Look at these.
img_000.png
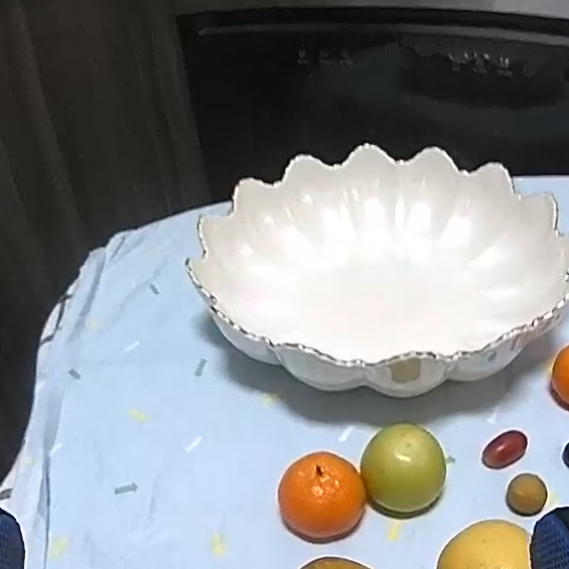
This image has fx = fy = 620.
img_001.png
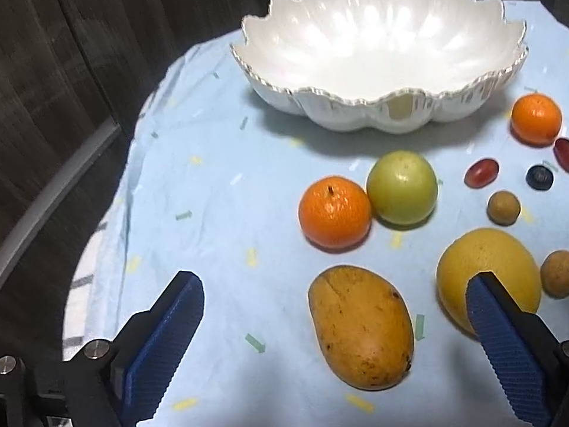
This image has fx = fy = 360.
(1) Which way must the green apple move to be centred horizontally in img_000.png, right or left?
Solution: Left.
